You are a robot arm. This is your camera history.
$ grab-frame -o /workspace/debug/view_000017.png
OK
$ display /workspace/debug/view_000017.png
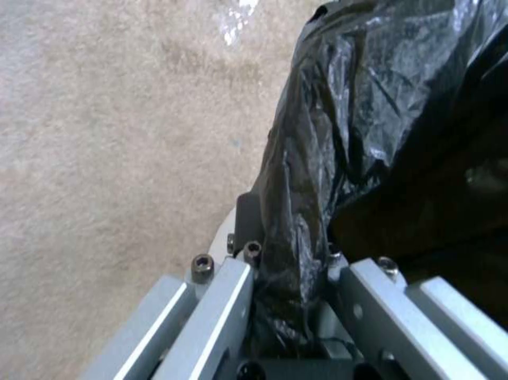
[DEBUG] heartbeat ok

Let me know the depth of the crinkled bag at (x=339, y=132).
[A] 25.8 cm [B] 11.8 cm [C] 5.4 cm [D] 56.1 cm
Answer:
[B] 11.8 cm
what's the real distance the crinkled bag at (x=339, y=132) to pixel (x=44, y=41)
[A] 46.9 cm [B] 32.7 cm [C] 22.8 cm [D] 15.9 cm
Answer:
[B] 32.7 cm
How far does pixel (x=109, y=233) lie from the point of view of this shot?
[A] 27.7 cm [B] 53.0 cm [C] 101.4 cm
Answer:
[A] 27.7 cm
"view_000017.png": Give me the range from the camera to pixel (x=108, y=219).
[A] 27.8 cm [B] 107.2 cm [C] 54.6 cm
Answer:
[A] 27.8 cm
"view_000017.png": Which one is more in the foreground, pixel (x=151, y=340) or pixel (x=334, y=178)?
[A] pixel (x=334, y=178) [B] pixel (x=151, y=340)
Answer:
[B] pixel (x=151, y=340)
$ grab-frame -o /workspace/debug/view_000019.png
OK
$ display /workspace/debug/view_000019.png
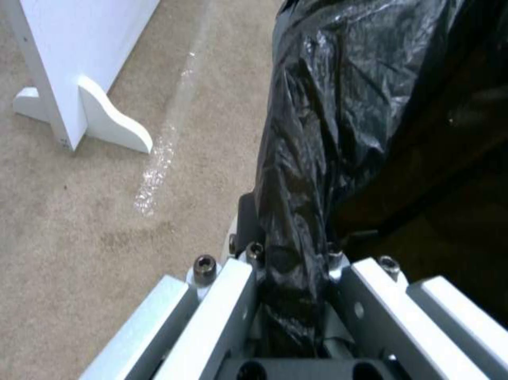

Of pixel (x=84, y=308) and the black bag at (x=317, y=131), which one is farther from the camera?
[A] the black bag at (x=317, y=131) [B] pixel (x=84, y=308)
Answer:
[B] pixel (x=84, y=308)
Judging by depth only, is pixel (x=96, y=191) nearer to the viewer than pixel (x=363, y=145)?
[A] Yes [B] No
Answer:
[B] No
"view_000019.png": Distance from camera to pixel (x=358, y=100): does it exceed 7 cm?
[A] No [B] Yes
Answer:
[B] Yes
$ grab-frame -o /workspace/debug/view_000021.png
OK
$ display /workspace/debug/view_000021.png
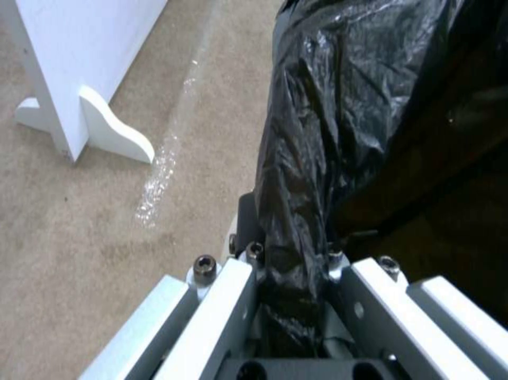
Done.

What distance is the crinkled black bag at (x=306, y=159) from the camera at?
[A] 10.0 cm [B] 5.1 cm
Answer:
[A] 10.0 cm
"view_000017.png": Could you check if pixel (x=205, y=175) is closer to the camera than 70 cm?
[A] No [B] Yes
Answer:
[B] Yes
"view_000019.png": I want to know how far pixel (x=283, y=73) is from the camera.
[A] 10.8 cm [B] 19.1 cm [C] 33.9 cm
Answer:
[A] 10.8 cm
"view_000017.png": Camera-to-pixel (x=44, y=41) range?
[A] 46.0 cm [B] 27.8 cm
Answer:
[B] 27.8 cm
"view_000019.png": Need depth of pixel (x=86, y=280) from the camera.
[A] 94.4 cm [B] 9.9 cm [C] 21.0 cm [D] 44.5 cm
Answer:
[D] 44.5 cm
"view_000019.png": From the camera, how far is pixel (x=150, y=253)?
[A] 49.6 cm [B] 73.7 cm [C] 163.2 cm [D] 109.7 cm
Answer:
[A] 49.6 cm
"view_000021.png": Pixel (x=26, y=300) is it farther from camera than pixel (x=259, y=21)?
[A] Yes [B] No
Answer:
[B] No
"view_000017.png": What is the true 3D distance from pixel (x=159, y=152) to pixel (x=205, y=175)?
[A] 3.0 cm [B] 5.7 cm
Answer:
[B] 5.7 cm
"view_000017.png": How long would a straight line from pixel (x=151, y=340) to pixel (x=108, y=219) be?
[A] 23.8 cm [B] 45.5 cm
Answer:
[A] 23.8 cm
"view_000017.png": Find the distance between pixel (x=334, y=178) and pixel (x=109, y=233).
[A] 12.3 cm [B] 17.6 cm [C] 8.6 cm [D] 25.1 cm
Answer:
[D] 25.1 cm
